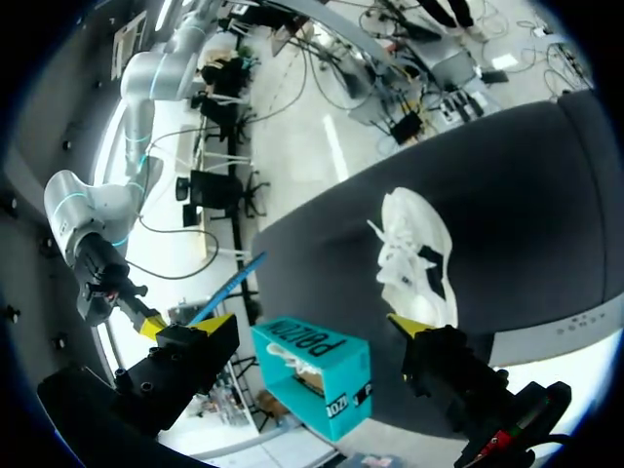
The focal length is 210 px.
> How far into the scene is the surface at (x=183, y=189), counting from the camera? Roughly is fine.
6 feet
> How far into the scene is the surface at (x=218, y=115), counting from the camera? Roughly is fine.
8 feet
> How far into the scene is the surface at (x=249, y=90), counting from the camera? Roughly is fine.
10 feet
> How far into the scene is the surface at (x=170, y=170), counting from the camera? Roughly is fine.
9 feet
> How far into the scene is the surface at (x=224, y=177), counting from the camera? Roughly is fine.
7 feet
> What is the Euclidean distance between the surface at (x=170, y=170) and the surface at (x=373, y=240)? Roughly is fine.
11 feet
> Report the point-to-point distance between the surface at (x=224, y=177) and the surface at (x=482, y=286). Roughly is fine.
8 feet
